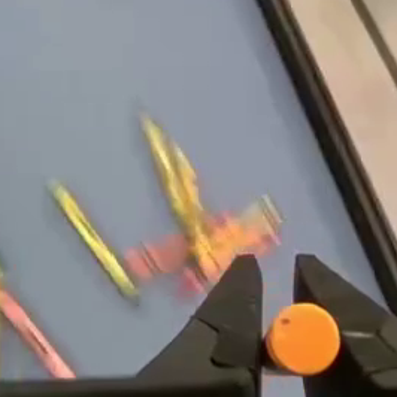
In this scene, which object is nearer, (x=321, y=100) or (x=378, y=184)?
(x=321, y=100)

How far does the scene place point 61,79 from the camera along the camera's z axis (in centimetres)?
35.9

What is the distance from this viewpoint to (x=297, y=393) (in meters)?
0.32

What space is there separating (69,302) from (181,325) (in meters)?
0.07

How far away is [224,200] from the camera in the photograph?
0.36 metres

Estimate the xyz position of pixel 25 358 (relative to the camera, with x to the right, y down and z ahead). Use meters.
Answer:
(-0.095, 0.089, 0.276)

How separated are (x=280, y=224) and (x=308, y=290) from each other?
0.28 m

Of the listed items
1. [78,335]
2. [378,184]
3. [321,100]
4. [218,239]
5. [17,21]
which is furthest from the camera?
[378,184]

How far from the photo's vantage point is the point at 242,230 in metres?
0.35

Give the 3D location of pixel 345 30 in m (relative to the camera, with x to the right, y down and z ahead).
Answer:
(0.563, -0.642, 1.832)

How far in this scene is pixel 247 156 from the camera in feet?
1.26

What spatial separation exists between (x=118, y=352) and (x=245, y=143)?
186mm

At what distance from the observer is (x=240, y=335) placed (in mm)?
69

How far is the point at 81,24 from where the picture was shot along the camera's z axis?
38.5 cm

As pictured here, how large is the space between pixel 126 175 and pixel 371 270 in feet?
0.66

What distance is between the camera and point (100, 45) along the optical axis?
1.254 ft
